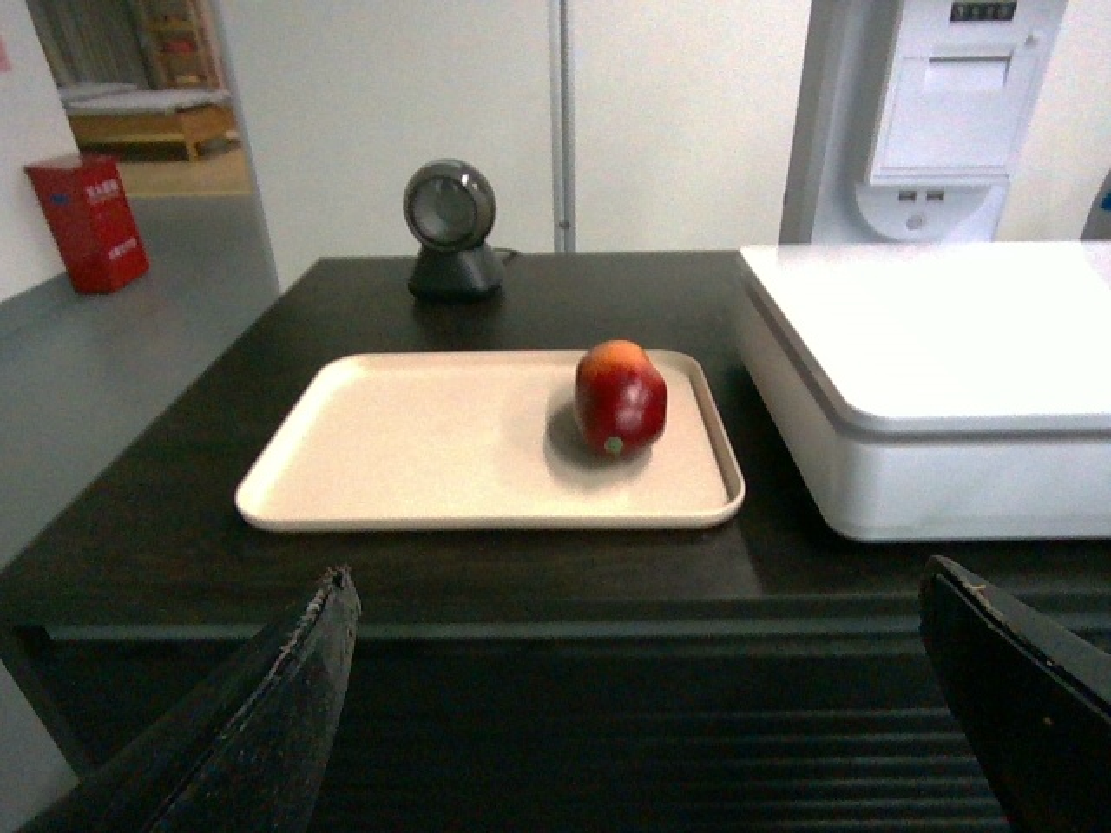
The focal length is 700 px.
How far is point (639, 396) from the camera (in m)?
0.429
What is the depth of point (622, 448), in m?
0.424
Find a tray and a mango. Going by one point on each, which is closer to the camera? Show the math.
Tray: pixel (417, 443), depth ≈ 48.0 cm
Mango: pixel (620, 398), depth ≈ 42.6 cm
Depths: 42.6 < 48.0
Answer: mango
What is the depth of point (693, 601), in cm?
35.3
